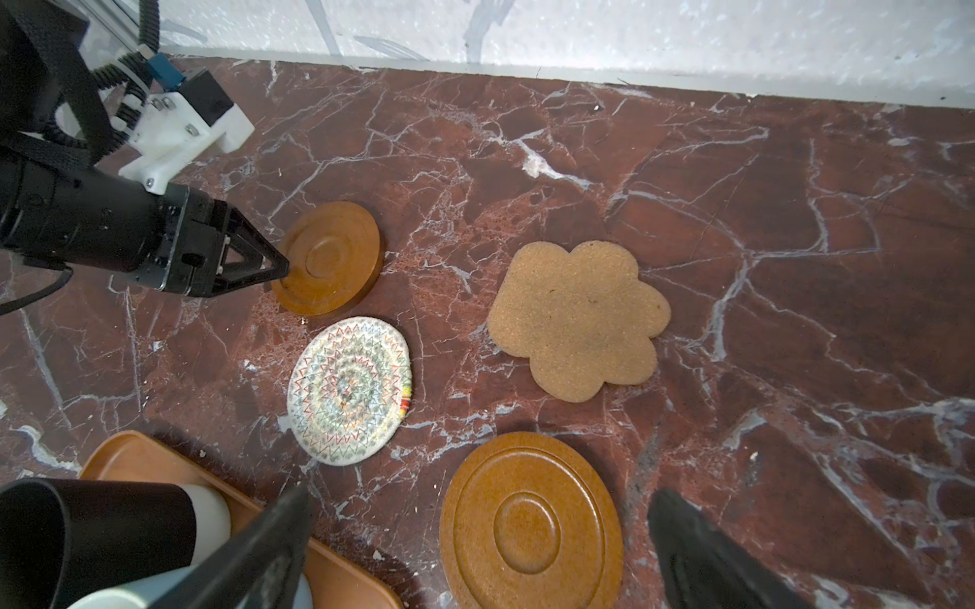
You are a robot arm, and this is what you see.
The end effector points straight at the round brown coaster at (529, 523) after shifting 3.6 centimetres right and 12.2 centimetres down.
The end effector points straight at the black cup at (89, 536) after shifting 18.9 centimetres left and 8.4 centimetres down.
In the left-right direction, the tan flower-shaped coaster at (577, 315) is displaced from the claw by 7.8 centimetres right.
